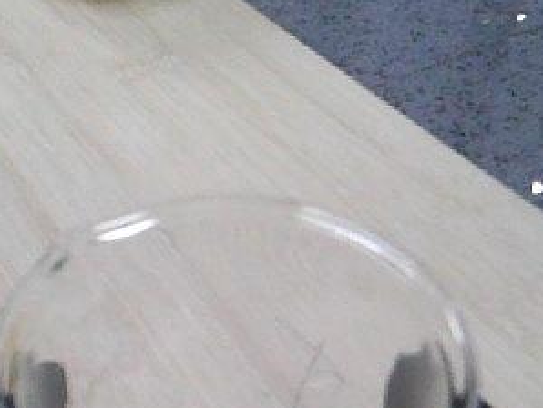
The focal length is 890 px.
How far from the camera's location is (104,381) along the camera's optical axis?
111 mm

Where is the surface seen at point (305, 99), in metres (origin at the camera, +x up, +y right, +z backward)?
(0.029, 0.009, -0.243)

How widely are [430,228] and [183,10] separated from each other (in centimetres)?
12.3

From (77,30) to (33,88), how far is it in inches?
1.34

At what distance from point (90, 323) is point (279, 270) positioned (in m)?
0.024

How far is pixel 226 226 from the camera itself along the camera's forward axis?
107 millimetres

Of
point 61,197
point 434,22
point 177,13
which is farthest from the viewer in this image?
point 434,22

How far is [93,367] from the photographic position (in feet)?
0.356

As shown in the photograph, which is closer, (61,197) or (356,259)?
(356,259)

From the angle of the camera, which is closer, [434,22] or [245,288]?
[245,288]

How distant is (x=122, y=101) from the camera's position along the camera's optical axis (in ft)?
0.790

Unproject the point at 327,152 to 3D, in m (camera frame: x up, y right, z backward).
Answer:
(0.013, 0.014, -0.223)

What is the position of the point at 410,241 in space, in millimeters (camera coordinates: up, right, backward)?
(-8, 30, -197)

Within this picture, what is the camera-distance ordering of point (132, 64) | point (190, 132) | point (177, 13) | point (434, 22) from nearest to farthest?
point (190, 132)
point (132, 64)
point (177, 13)
point (434, 22)

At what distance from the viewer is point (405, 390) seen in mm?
109

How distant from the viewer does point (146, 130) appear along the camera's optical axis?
0.756 ft

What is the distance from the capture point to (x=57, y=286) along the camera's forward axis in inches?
3.90

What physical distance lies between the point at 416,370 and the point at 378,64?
0.199 metres

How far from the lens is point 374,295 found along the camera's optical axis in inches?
4.22

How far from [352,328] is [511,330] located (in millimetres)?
75

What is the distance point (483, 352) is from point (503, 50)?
0.159 meters

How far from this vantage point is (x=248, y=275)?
11.1cm

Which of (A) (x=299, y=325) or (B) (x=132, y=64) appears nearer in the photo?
(A) (x=299, y=325)
